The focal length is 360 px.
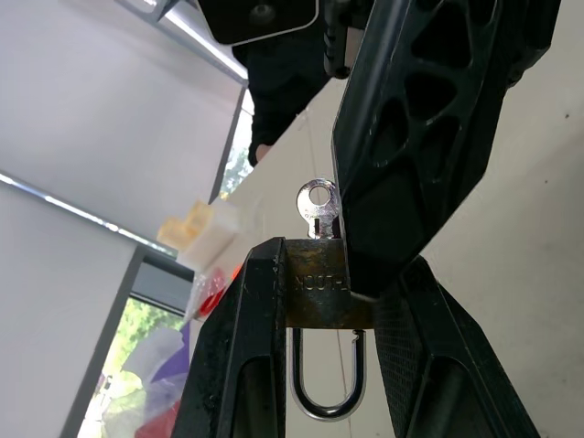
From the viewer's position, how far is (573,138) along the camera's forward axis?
22.7 centimetres

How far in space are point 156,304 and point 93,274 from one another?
0.182m

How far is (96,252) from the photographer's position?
868 millimetres

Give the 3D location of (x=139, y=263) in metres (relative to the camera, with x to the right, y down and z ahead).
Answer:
(-0.394, 0.117, 0.928)

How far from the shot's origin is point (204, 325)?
0.066 m

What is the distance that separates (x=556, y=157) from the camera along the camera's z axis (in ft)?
0.753

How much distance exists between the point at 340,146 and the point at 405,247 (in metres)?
0.023

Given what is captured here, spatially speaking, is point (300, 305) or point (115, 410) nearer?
point (300, 305)

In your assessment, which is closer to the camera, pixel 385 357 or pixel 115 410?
pixel 385 357

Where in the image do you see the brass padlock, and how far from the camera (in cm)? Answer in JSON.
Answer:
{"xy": [317, 293], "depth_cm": 8.6}

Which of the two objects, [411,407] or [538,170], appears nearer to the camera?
[411,407]

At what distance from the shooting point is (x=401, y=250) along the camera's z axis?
0.224ft

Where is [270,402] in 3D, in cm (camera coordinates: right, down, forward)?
(-0.4, 3.1, 6.0)

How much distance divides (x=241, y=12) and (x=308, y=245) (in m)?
0.088

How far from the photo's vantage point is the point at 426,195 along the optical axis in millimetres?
61

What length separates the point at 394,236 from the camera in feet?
0.219

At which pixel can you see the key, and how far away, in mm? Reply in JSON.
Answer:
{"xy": [319, 208], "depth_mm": 107}

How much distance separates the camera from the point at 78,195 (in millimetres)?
924

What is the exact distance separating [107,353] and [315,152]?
0.587m
